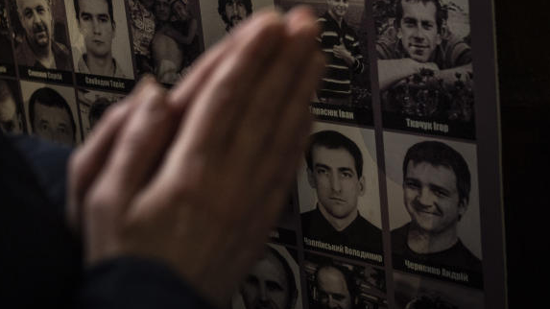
Question: What's the actual width across the portrait photograph of man at (433, 206) (mm)?
Answer: approximately 83 millimeters

Question: Can you estimate how long the portrait photograph of man at (433, 206) is (mm)?
Answer: approximately 137 millimeters

Question: What is the distance between the camera and the portrait photograph of man at (433, 206) (mm)?
Answer: approximately 1183 millimeters

